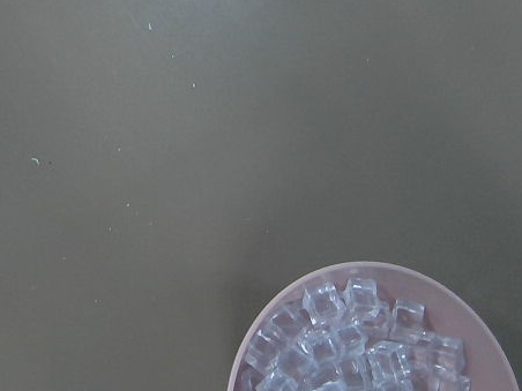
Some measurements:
Question: Planning a pinch grasp on the ice at [325, 306]: how wide is it (cm)?
Answer: 2.4

Question: What's the camera's distance to the ice at [325, 306] (cm)?
Answer: 38.0

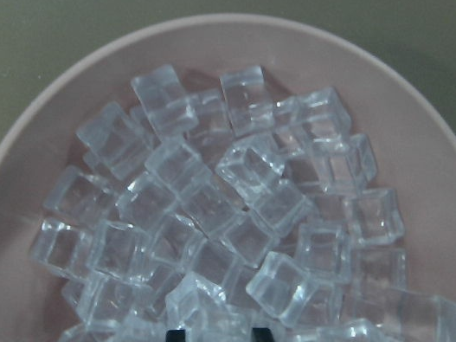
Question: What's the camera's distance to the ice at [160, 91] (cm)?
Answer: 17.5

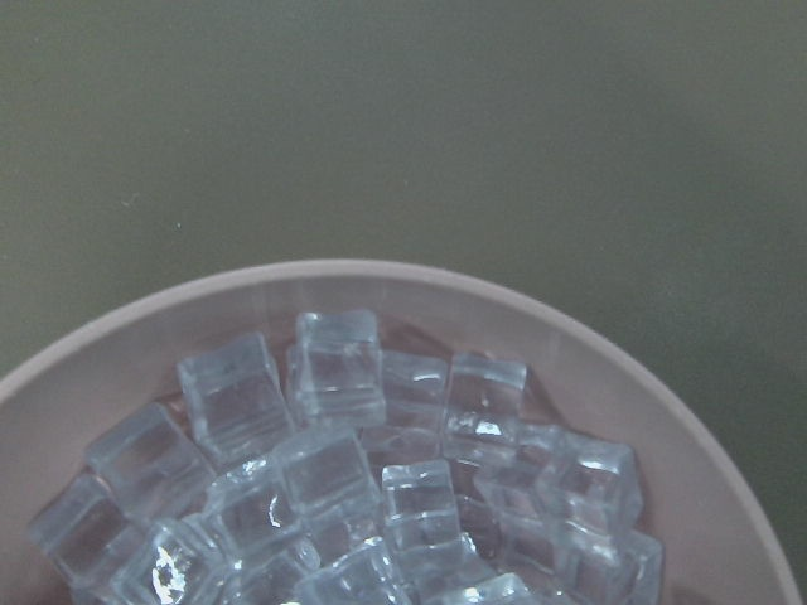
Question: What's the camera's distance to the ice cube at [486, 387] (cm)?
Answer: 15.6

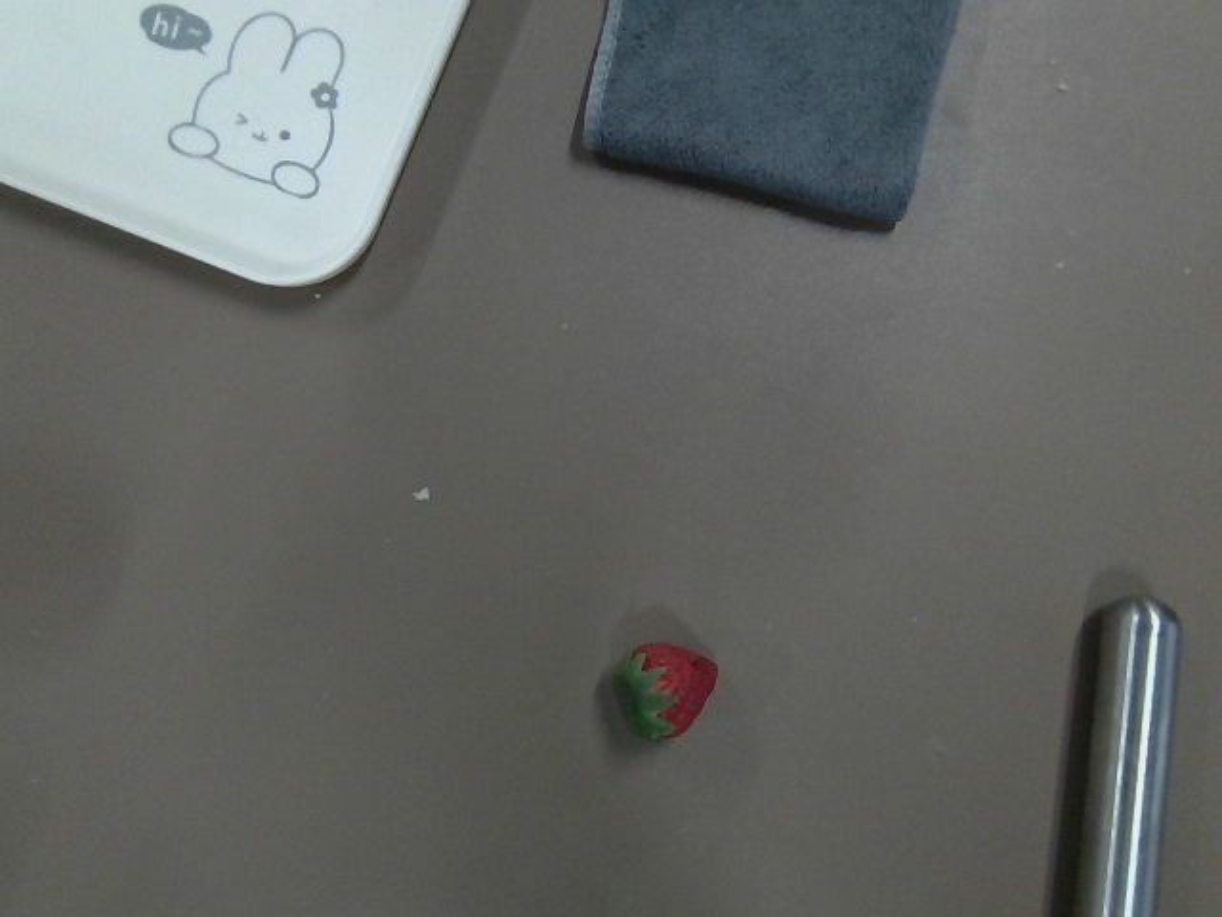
Question: What's the camera's distance to the strawberry (cm)?
Answer: 28.7

